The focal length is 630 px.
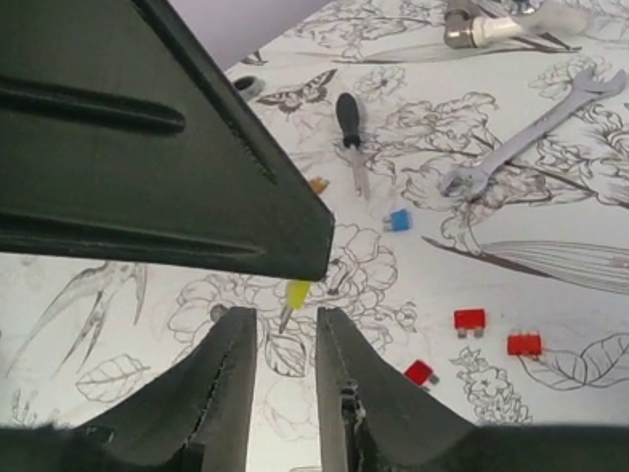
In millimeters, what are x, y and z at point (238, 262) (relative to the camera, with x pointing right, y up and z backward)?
(-13, -5, -110)

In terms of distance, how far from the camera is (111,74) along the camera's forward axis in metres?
0.101

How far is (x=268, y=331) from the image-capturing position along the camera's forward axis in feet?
1.448

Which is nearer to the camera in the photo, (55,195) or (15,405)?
(55,195)

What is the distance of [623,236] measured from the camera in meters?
0.407

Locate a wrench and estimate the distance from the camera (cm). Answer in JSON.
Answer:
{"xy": [530, 138], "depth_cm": 49.7}

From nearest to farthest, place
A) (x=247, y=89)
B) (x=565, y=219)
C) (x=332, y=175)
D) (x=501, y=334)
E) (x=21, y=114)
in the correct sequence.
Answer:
(x=21, y=114) < (x=501, y=334) < (x=565, y=219) < (x=332, y=175) < (x=247, y=89)

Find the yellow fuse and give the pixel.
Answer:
(297, 294)

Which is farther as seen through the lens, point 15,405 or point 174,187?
point 15,405

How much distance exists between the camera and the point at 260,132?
0.354 feet

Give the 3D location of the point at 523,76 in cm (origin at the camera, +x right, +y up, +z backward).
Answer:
(18.4, 14.1, -56.3)

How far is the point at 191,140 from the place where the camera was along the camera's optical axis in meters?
0.105

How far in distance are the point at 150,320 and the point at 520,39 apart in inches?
16.81

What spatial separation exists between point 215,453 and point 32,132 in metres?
0.057

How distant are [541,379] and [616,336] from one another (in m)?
0.050

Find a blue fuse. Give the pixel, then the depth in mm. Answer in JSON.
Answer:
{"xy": [397, 223], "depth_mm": 475}

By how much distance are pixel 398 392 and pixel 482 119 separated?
0.477 m

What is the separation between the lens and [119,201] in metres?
0.103

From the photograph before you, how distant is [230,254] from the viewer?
10.9 centimetres

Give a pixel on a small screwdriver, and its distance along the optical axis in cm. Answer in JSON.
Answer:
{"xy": [348, 130], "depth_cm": 56.6}

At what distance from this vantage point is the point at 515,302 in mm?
396
